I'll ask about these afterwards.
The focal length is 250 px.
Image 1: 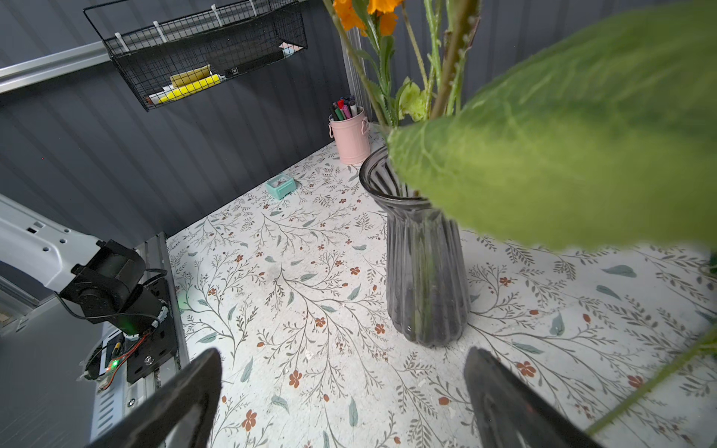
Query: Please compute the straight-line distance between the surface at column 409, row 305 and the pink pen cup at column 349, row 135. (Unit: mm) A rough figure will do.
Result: 485 mm
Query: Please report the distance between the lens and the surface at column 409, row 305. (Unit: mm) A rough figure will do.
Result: 273 mm
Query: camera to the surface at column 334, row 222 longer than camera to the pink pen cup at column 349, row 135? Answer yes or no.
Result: No
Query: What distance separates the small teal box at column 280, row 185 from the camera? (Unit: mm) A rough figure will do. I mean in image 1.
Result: 649 mm
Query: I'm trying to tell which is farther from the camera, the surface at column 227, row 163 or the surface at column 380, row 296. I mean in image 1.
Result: The surface at column 227, row 163
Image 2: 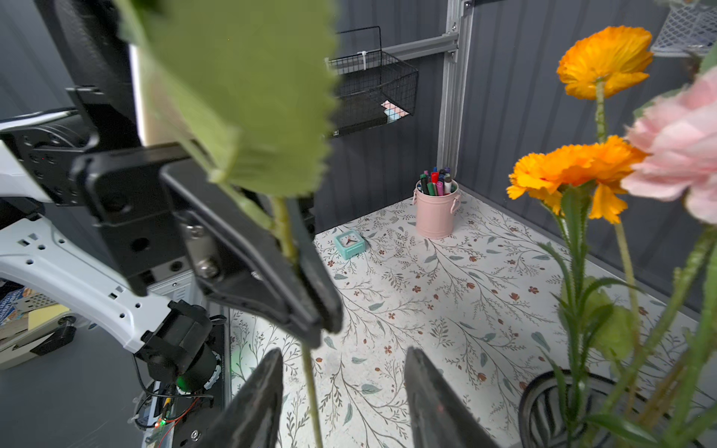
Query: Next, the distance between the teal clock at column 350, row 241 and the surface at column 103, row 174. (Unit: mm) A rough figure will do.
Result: 555 mm
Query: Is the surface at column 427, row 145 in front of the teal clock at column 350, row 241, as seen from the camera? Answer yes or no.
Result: No
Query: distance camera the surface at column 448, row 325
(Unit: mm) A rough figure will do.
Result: 450 mm
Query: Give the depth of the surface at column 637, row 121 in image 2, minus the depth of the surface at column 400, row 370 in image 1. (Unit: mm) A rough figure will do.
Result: -164 mm
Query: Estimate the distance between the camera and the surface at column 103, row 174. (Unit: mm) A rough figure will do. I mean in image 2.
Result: 90 mm
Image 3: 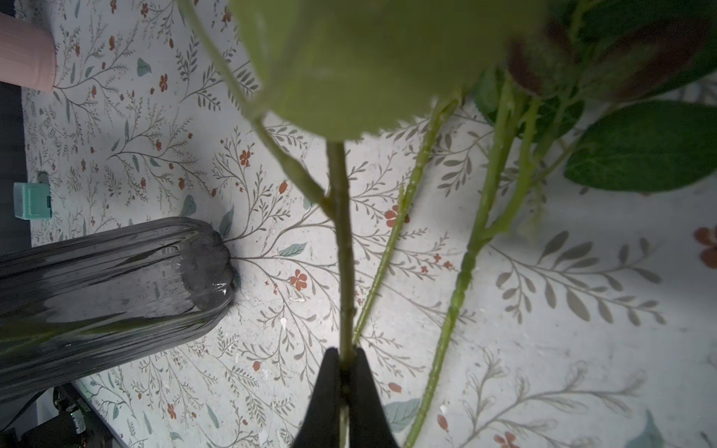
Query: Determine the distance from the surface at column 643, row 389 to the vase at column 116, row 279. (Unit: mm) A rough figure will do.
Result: 281 mm
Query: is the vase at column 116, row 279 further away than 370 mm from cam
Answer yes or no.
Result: No
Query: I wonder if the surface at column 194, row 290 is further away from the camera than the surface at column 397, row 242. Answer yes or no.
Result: Yes
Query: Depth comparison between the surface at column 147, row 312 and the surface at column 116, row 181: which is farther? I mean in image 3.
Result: The surface at column 116, row 181
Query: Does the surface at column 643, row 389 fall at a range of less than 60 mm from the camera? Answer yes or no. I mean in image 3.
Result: No
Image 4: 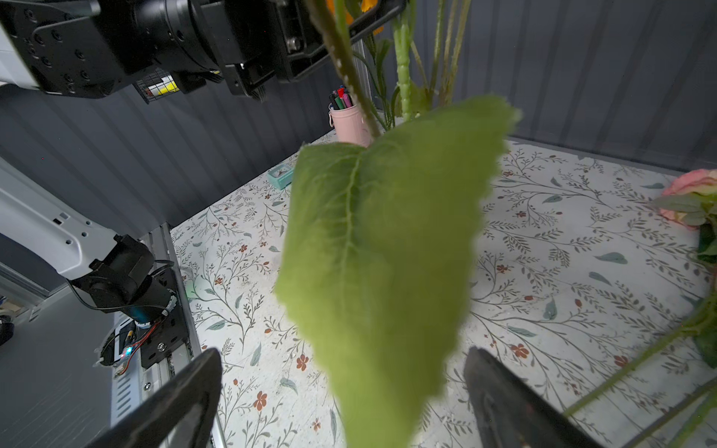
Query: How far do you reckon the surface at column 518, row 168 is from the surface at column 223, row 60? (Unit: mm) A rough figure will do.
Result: 530 mm
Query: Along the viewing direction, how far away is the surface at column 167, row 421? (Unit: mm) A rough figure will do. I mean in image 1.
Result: 62 mm
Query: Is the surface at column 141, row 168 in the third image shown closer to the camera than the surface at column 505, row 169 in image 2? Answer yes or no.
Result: Yes
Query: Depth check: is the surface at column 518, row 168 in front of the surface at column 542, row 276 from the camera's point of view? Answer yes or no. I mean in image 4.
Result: No
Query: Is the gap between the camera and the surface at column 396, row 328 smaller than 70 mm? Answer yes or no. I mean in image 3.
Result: No
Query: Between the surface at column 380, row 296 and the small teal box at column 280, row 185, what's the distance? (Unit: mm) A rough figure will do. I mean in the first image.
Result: 398 mm
